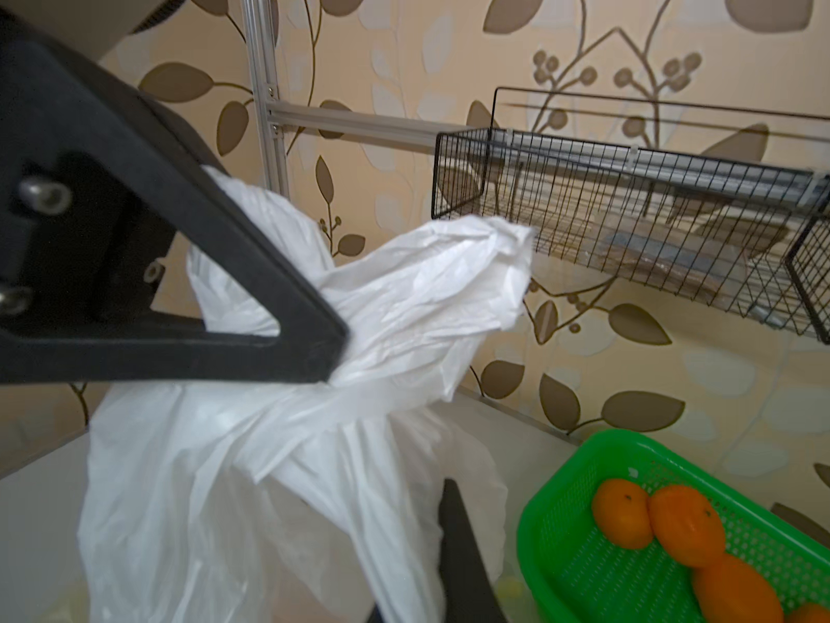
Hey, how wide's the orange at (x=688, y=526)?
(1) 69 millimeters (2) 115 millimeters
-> (1)
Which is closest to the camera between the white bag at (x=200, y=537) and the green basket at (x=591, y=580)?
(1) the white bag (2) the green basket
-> (1)
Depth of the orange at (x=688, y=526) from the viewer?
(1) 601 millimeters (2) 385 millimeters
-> (2)
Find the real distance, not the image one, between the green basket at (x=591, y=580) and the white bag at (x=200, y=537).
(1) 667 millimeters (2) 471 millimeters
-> (2)
